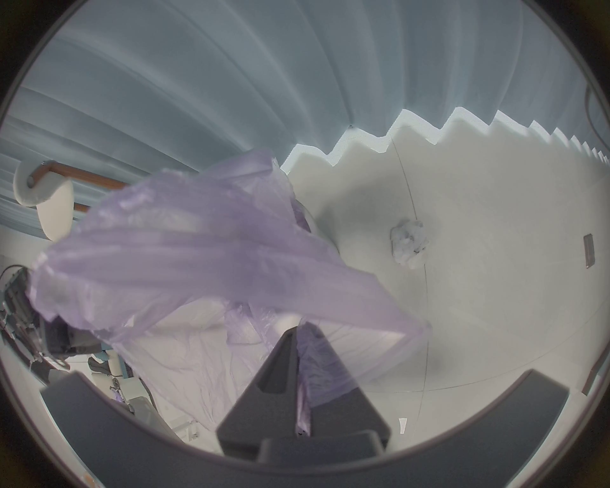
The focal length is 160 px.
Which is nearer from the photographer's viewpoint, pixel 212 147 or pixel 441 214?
pixel 441 214

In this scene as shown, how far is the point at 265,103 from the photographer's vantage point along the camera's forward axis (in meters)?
0.37

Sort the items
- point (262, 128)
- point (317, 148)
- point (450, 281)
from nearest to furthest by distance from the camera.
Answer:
point (450, 281)
point (262, 128)
point (317, 148)

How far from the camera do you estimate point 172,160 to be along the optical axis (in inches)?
17.83

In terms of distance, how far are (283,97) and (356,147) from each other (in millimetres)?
271

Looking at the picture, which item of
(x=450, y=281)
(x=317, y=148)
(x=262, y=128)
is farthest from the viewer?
(x=317, y=148)

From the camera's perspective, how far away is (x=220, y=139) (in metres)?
0.47

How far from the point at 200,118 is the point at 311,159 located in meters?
0.39

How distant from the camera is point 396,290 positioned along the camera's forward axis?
14.40 inches

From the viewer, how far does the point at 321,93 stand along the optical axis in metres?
0.31

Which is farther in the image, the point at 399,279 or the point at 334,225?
the point at 334,225

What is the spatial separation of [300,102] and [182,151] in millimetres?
379

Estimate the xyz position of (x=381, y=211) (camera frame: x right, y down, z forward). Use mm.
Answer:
(207, -91, 413)

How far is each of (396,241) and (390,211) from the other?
8.8cm

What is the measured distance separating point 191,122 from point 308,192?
1.424 feet

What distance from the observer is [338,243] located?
17.84 inches

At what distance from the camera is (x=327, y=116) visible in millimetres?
370

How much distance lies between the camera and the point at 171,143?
0.35 m

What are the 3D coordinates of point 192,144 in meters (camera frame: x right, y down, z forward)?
(-0.349, -0.317, 0.405)

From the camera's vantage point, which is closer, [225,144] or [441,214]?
[441,214]

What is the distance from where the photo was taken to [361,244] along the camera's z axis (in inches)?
16.68

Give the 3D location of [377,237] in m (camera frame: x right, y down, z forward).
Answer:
(0.191, -0.022, 0.408)

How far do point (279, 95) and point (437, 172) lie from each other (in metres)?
0.46
